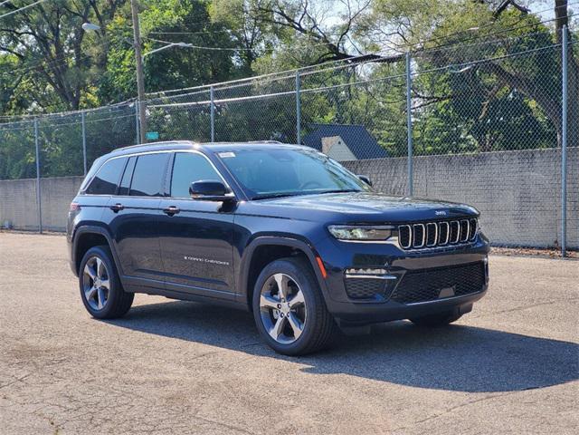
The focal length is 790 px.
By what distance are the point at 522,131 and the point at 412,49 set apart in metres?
13.7

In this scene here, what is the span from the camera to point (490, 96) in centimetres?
1398

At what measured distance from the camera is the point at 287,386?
17.7 ft

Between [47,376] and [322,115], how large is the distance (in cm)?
1117

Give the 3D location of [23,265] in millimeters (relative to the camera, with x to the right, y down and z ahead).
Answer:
(-4763, 852, 14094)

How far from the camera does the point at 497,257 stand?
12664 mm

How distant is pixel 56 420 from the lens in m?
4.83

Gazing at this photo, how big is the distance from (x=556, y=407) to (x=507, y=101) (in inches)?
396

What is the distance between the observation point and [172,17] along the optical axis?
135 ft

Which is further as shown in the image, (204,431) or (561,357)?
(561,357)

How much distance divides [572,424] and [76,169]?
70.7 ft

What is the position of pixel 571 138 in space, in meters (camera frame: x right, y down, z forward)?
(4.65, -1.31, 12.97)

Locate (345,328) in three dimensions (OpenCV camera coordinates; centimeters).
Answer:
(42, 84, 598)

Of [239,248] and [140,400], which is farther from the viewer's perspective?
[239,248]

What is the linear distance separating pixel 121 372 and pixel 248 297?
125cm

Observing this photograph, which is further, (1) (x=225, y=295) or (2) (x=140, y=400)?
(1) (x=225, y=295)

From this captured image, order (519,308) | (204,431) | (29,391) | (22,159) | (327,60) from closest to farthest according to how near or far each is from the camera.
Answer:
(204,431) < (29,391) < (519,308) < (22,159) < (327,60)

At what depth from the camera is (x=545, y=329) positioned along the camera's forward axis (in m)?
6.92

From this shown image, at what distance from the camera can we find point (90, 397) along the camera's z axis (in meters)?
5.30

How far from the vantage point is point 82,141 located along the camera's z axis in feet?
75.3

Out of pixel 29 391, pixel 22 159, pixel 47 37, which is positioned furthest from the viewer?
pixel 47 37

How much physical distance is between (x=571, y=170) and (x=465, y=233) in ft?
23.8

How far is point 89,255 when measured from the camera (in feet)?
27.5
